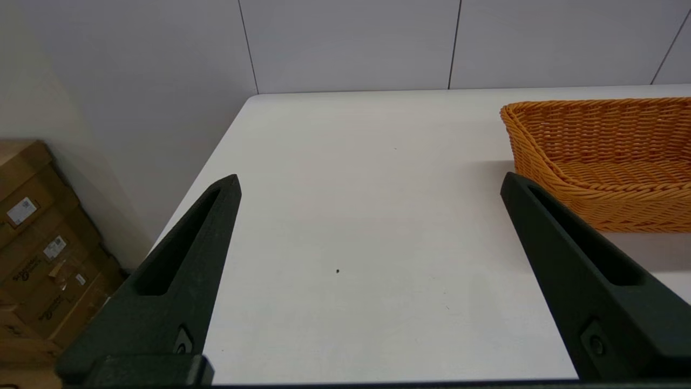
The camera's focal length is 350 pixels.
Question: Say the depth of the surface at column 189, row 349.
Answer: ~7.7 cm

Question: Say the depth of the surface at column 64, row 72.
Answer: ~75.4 cm

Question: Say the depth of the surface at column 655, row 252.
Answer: ~36.7 cm

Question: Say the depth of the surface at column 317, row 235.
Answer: ~40.9 cm

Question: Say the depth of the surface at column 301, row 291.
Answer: ~34.8 cm

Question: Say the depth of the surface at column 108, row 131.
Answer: ~85.1 cm

